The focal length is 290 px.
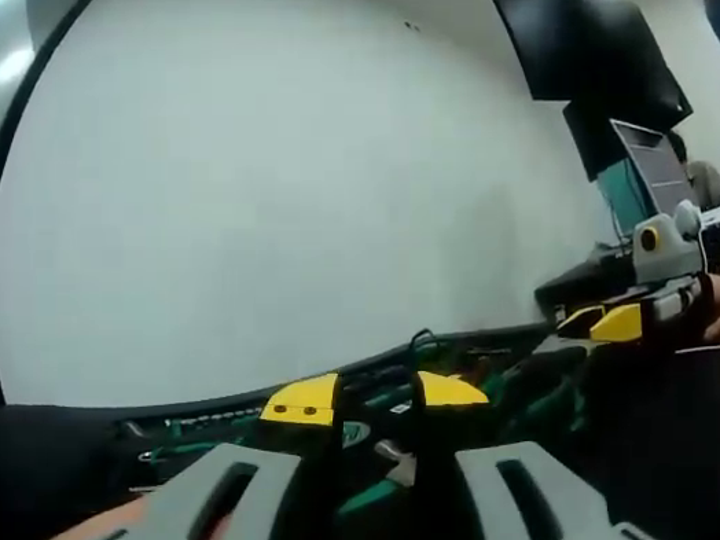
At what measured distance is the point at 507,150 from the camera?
4.088 feet

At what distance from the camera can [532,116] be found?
61.23 inches

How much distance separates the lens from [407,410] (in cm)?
25.5

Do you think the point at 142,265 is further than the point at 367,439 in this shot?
Yes

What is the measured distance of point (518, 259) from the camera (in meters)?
1.101

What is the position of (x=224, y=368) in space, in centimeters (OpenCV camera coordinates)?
(-28.2, 21.0, 53.7)

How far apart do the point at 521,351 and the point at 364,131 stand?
76.9cm

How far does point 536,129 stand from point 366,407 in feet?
6.765

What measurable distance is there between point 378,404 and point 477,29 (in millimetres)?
2542

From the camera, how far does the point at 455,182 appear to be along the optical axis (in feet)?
3.240

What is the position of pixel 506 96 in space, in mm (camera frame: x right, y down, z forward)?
(905, -1058, 1397)

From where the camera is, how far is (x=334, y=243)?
28.35 inches

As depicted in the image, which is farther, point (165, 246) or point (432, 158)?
point (432, 158)

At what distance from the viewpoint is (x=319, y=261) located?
69.3 cm

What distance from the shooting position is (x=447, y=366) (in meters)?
0.368

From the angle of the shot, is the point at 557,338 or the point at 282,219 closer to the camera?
the point at 557,338

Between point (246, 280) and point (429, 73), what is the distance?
118.9cm
